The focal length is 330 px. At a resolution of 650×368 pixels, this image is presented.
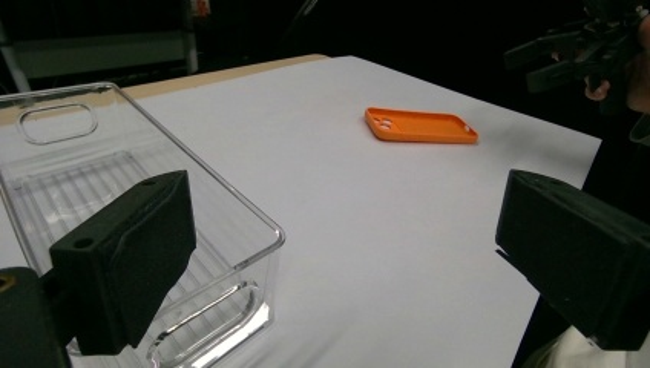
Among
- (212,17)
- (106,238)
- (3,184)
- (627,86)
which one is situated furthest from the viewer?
(212,17)

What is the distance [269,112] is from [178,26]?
161.8 centimetres

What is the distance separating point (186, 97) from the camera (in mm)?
473

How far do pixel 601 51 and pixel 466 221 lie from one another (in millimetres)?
238

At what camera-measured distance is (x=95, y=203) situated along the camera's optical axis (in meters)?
0.28

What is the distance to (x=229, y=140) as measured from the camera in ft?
1.28

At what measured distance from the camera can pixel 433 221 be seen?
317mm

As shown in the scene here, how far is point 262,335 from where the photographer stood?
0.677 ft

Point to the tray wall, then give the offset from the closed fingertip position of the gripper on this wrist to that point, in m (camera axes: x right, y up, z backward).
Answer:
(85, 180), offset (-0.228, 0.006, -0.189)

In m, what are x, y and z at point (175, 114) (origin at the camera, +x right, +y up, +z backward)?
(-0.192, 0.091, -0.427)

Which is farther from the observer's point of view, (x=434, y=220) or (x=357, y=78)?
(x=357, y=78)

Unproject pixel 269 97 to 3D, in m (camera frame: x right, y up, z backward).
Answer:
(-0.085, 0.133, -0.506)

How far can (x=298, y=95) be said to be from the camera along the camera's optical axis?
0.53 meters

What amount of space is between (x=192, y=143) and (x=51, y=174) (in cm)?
13.0

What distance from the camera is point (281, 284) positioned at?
0.783 ft

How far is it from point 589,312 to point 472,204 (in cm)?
29.6

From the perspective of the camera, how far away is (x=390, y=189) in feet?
1.15

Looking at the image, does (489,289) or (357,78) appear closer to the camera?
(489,289)
